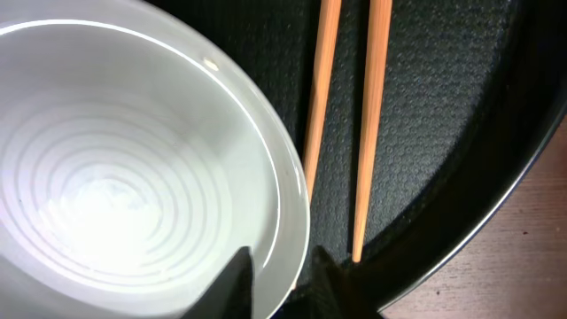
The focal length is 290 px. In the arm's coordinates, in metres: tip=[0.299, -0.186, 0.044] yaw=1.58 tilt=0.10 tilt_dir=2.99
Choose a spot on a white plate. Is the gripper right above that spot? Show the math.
White plate: pixel (152, 181)
Going straight down, the gripper lands at: (281, 195)
Error right in the picture: about -0.062 m
Error up in the picture: about 0.007 m
Picture right, in the arm's axes = (cos(yaw), sin(yaw)) = (cos(1.58), sin(1.58)) = (-0.009, 1.000)
Picture up, in the arm's axes = (-sin(yaw), cos(yaw)) = (-1.000, -0.009)
Move = error right * picture right + error up * picture up = -0.062 * (-0.009, 1.000) + 0.007 * (-1.000, -0.009) = (-0.006, -0.062) m
Goal = tip + move = (0.299, -0.186) + (-0.006, -0.062) = (0.293, -0.248) m
Distance to move = sqrt((-0.006)^2 + (-0.062)^2) = 0.062 m
Lined up (within 0.02 m)? 0.062 >= 0.02, so no
